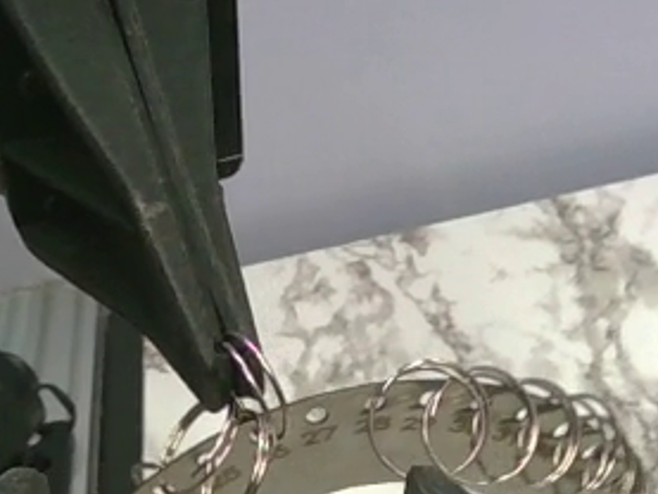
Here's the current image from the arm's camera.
distance from camera to the spot at pixel (647, 236)?
A: 118.3 centimeters
B: 72.6 centimeters
C: 313.9 centimeters
D: 192.7 centimeters
=> B: 72.6 centimeters
depth of the spot at pixel (452, 288)
A: 41.8 centimeters
B: 71.0 centimeters
C: 204.6 centimeters
D: 120.5 centimeters
=> B: 71.0 centimeters
Estimate how far from the lens the spot at pixel (122, 309) is.
A: 27.6 centimeters
B: 19.4 centimeters
=> B: 19.4 centimeters
Please report the distance between the lens and the spot at pixel (293, 369).
A: 66.3 centimeters
B: 113.9 centimeters
=> A: 66.3 centimeters
camera to the spot at pixel (103, 41) distance pls
A: 17.4 centimeters
B: 10.1 centimeters
C: 3.4 centimeters
D: 5.9 centimeters
=> A: 17.4 centimeters
